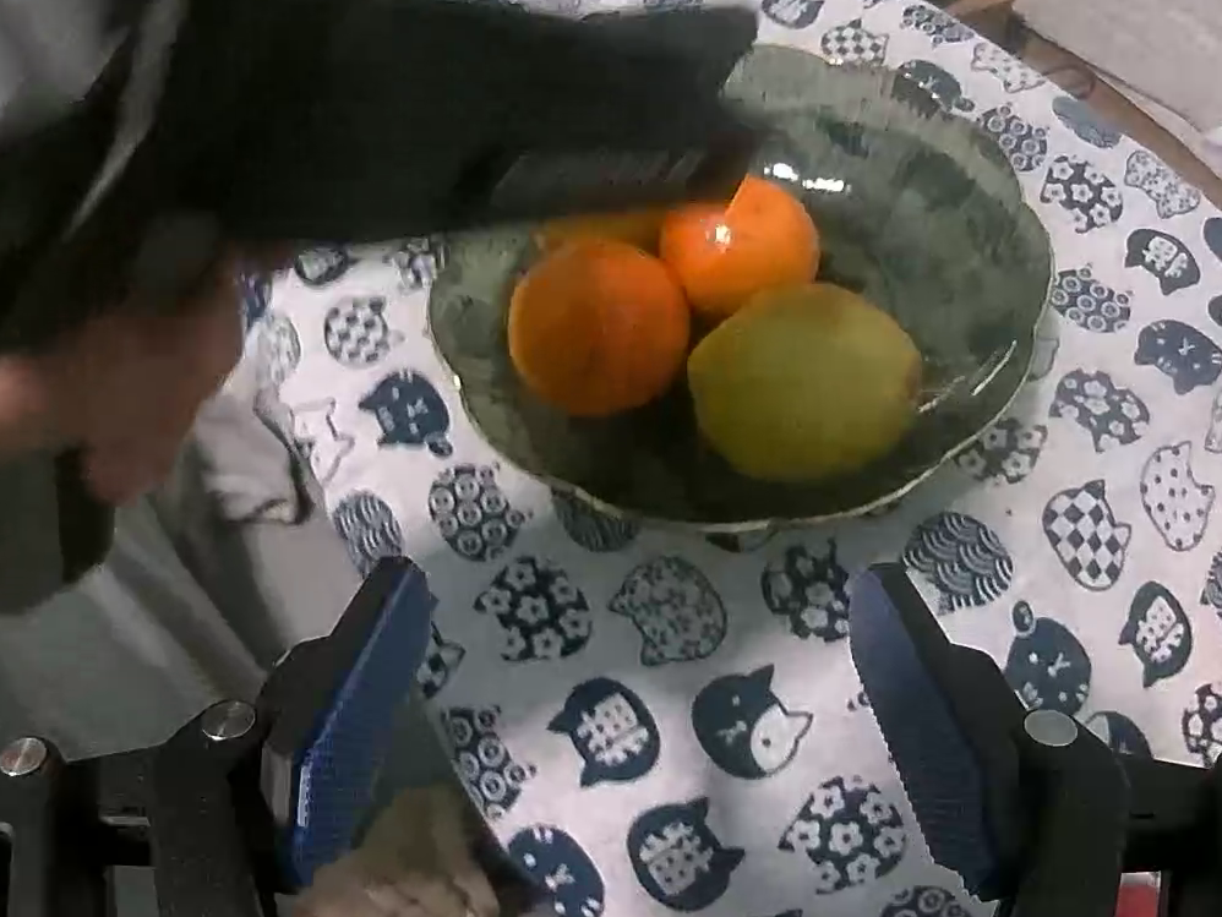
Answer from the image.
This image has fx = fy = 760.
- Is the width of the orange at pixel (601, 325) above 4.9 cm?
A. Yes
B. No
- A
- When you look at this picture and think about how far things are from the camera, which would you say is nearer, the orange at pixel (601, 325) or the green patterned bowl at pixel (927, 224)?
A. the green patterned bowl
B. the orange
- B
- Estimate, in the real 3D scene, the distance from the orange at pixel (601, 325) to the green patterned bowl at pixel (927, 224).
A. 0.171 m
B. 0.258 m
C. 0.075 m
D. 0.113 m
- A
